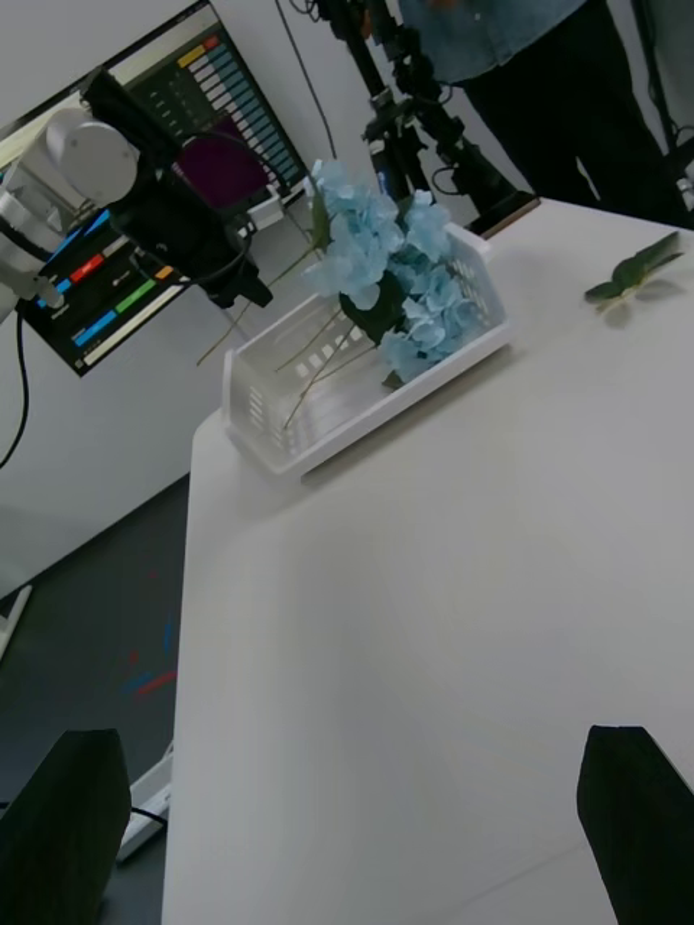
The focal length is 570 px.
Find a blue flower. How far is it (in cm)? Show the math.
Position in the image: (425, 226)
Edges: (425, 192), (429, 257)
Span in the image = sqrt((429 - 425)^2 + (257 - 192)^2) = 65 px
Actual span: about 7.5 cm
Distance from the camera = focal length * actual span / span in the image = 570 * 7.5 / 65 = 65.8 cm
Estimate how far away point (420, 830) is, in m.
0.353
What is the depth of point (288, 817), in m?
0.410
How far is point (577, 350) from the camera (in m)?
0.591
